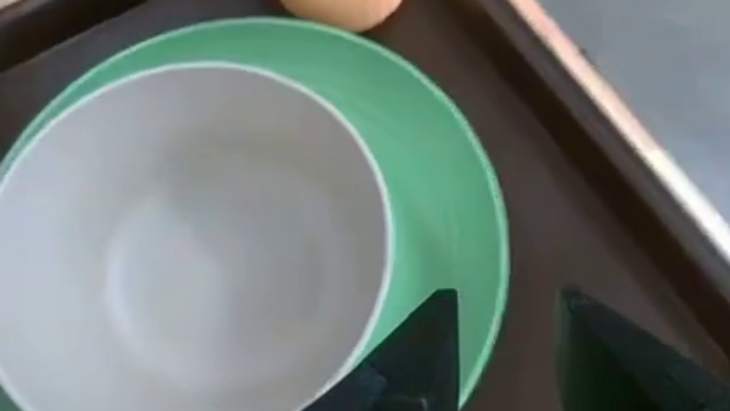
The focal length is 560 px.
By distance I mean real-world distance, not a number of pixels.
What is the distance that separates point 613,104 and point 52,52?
334mm

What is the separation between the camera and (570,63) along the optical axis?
324mm

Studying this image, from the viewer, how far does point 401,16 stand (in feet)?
1.159

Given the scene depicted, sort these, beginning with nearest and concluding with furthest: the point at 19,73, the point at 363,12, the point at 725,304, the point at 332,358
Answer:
the point at 332,358, the point at 725,304, the point at 363,12, the point at 19,73

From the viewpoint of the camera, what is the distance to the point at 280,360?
0.897 feet

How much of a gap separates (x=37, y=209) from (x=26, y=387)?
0.248 feet

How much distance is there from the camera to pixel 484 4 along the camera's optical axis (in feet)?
1.089

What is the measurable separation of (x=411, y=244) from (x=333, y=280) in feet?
0.154

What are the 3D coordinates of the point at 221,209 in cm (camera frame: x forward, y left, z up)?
(31.4, 7.5, -0.2)

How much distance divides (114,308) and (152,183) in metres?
0.064

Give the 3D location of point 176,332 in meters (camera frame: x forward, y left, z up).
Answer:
(0.297, 0.093, -0.064)

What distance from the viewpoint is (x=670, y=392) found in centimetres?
5.9

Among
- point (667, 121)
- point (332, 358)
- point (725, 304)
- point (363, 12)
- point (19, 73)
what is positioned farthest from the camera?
point (667, 121)

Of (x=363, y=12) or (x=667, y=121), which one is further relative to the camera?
(x=667, y=121)

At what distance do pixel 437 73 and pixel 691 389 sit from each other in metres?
0.299

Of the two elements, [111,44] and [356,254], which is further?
[111,44]

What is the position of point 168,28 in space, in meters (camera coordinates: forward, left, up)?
(0.360, 0.117, 0.107)

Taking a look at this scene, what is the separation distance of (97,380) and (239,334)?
0.204 feet

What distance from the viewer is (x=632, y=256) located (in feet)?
0.974

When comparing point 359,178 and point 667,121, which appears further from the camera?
point 667,121

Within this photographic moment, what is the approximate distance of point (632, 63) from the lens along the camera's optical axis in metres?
1.235

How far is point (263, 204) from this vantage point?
0.312 meters

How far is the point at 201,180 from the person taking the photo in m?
0.311
